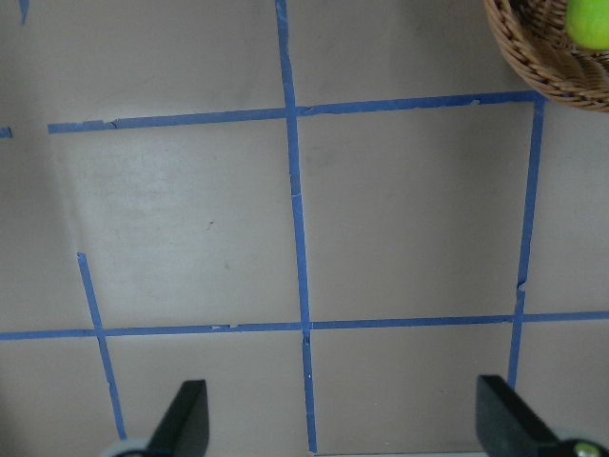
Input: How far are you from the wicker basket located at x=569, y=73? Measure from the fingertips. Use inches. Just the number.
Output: 13.8
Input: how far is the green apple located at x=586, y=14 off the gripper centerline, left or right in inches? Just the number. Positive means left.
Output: -7.9
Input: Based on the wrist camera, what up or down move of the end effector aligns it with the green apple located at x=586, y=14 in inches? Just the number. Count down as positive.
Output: -7.9
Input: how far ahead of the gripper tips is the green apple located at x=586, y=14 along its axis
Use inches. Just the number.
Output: 7.7
